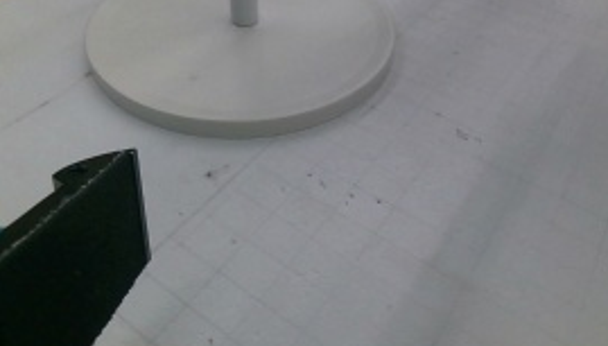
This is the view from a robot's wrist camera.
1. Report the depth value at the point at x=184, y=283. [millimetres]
The camera is 223 millimetres from the point at x=184, y=283.
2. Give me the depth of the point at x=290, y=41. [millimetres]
Estimated at 328 millimetres.
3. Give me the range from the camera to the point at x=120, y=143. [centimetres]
27.7 centimetres from the camera.
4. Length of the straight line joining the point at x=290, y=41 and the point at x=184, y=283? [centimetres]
~17.8 centimetres
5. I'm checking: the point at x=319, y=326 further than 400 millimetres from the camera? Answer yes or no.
No
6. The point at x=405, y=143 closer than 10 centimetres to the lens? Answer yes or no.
No
